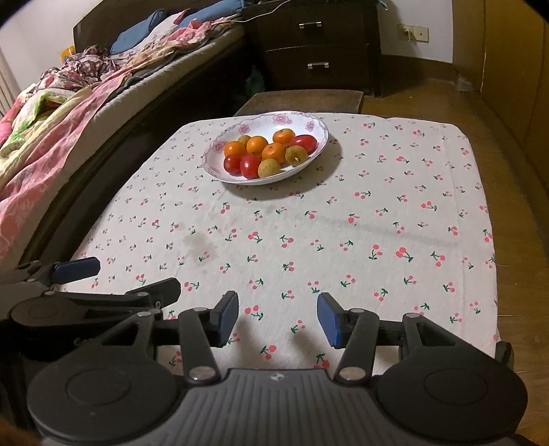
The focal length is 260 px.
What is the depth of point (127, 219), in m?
0.373
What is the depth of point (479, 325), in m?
0.171
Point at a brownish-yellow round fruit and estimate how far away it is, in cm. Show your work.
Position in the image: (296, 155)
Endpoints: (288, 162), (303, 147)
Apparent size = sqrt((303 - 288)**2 + (162 - 147)**2) = 21 px
Real size ~ 2.8 cm
Distance from the camera = focal length * real size / apparent size = 260 * 2.8 / 21 = 34.7 cm
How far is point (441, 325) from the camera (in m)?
0.185
